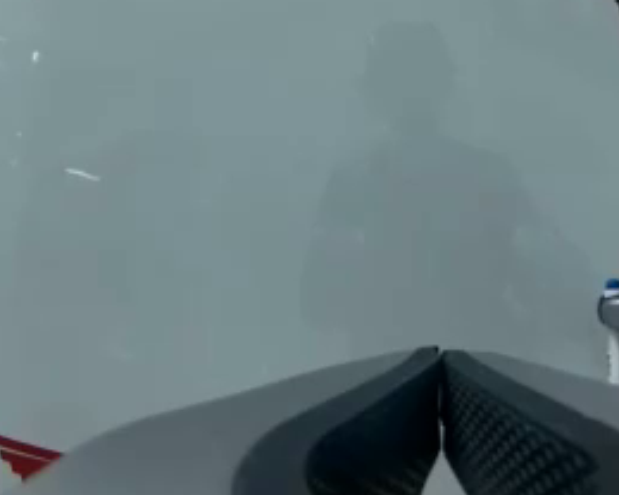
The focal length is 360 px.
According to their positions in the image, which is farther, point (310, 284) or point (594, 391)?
point (310, 284)

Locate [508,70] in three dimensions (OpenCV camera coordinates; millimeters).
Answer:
(183, -170, 277)

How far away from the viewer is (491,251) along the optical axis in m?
0.28

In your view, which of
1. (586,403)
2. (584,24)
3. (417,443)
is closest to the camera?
(586,403)

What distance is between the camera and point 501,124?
0.28 metres

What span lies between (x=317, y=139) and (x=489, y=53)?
187 mm

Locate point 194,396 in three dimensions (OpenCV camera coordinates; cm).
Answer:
(-9.5, 11.8, 30.0)

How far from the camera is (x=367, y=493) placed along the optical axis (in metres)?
0.08

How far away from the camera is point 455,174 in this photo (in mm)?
284

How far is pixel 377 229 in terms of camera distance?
28.9cm

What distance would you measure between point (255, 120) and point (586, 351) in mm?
370

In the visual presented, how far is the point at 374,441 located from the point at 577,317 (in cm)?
30.5

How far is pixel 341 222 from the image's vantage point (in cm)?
29.0

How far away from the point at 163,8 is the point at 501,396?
0.38m

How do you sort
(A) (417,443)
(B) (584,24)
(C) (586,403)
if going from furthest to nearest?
(B) (584,24)
(A) (417,443)
(C) (586,403)

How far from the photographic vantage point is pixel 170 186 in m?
0.30

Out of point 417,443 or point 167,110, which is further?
point 167,110

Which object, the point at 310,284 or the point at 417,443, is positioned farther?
the point at 310,284

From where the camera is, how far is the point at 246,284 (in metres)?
0.29

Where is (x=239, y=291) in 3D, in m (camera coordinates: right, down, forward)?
(-0.054, 0.034, 0.296)

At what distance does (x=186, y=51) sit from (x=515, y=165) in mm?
312

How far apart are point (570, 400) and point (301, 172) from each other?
0.837ft

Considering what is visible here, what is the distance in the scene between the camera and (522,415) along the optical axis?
0.06 meters
